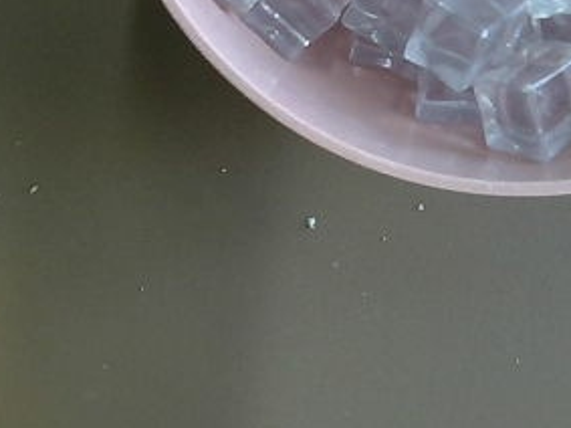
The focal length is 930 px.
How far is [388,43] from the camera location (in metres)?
0.266

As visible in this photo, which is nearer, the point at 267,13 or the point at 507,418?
the point at 267,13

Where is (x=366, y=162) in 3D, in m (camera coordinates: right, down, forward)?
(0.019, -0.012, 0.224)

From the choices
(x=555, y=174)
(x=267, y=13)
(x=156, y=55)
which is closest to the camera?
(x=555, y=174)

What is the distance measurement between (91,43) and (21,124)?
0.038 metres

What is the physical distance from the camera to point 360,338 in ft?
1.080

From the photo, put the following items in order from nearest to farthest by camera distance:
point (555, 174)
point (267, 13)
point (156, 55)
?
point (555, 174)
point (267, 13)
point (156, 55)

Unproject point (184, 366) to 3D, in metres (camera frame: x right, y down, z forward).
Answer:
(-0.036, 0.054, 0.336)

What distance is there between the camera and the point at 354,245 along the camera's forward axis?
0.324 meters

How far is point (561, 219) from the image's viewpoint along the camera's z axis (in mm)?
317

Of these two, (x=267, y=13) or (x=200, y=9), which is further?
(x=267, y=13)

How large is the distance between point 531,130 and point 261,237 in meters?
0.119

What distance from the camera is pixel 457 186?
0.222 meters

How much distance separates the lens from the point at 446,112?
10.13 inches

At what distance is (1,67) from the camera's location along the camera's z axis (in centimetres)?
32.4

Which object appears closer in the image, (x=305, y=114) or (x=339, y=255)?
(x=305, y=114)

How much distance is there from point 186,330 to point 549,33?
0.546 feet

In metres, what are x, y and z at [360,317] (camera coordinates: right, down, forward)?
(0.026, 0.036, 0.328)

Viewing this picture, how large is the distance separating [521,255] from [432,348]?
44 mm

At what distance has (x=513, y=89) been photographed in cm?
23.4

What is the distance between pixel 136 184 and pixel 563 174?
157mm

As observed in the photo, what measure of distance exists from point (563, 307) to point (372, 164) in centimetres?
13.0

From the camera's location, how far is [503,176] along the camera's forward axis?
0.743 feet
